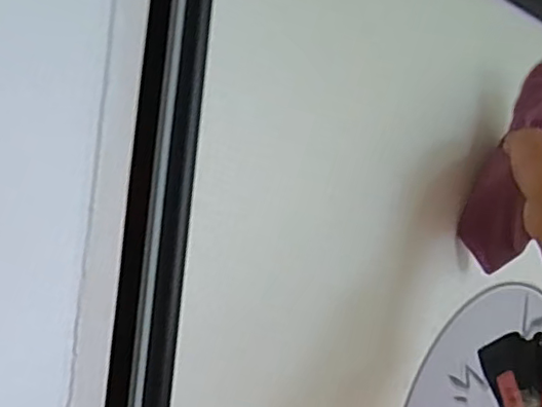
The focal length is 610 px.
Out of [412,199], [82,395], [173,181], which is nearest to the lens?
[82,395]

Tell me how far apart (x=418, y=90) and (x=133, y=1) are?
0.247m

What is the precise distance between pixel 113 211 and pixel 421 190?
9.87 inches

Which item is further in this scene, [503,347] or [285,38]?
[285,38]

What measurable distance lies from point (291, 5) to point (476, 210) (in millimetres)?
219

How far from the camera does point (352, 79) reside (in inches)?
18.86

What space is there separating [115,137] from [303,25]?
9.12 inches

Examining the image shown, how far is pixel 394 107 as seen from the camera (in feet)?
1.549

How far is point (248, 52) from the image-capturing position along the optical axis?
1.558 feet

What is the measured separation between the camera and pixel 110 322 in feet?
1.003

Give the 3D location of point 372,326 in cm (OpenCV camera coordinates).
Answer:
(7.3, 8.8, 43.6)

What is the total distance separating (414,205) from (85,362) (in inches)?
10.47

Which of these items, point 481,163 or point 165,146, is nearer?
point 165,146

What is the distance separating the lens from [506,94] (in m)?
0.522

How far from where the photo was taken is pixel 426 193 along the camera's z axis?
0.467 m

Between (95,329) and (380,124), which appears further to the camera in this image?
(380,124)

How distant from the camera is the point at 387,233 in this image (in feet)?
1.482

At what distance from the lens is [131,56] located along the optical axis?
1.007 ft

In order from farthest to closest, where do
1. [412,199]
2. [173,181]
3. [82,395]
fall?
[412,199]
[173,181]
[82,395]

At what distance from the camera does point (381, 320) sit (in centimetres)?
44.0

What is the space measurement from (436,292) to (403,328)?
4.6cm

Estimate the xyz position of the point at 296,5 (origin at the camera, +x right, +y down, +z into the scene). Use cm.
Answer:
(2.0, -15.5, 48.0)

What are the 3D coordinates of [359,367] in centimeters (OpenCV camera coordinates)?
(6.2, 11.5, 42.7)
